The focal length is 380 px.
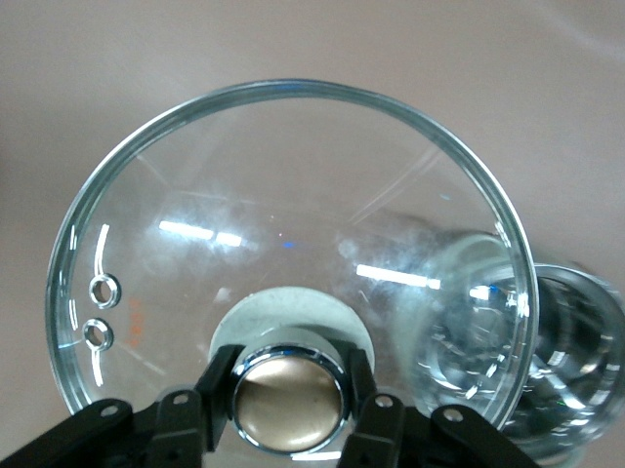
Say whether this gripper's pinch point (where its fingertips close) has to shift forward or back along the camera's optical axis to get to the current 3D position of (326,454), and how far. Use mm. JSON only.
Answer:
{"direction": "forward", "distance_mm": 44}

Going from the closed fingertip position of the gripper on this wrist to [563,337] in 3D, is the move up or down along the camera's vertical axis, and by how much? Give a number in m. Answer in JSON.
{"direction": "down", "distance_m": 0.054}

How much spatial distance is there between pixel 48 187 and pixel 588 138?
71.8 cm

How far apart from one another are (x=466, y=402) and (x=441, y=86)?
1.234ft

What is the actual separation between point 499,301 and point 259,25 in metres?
0.423

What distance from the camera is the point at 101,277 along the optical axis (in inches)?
7.39

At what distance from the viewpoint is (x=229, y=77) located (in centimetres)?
47.6

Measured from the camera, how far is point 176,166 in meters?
0.193

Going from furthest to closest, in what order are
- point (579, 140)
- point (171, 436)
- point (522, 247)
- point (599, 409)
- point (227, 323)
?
1. point (579, 140)
2. point (599, 409)
3. point (522, 247)
4. point (227, 323)
5. point (171, 436)

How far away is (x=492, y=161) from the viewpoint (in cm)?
48.3

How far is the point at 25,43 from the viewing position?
1.575 feet

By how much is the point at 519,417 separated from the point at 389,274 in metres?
0.313

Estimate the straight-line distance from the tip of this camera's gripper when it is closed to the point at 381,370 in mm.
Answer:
126

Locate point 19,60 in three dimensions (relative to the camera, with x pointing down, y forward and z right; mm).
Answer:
(-229, 485, -382)

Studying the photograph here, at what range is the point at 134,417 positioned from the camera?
0.365ft

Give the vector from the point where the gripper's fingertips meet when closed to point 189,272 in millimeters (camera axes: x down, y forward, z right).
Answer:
(-43, 45, -59)

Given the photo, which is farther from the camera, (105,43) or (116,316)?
(105,43)

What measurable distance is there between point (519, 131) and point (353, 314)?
43.3 centimetres

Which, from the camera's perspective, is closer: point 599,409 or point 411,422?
point 411,422

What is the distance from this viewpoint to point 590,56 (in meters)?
0.452

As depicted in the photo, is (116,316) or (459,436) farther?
(116,316)

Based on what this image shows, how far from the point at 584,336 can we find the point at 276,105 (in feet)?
1.407

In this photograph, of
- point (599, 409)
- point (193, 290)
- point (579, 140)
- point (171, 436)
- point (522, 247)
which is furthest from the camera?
point (579, 140)

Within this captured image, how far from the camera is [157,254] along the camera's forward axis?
0.201 m

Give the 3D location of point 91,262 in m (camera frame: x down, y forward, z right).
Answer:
(0.012, 0.187, -0.111)

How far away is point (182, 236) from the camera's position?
0.205 metres

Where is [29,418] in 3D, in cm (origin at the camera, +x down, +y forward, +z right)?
(29.1, 60.5, -46.0)
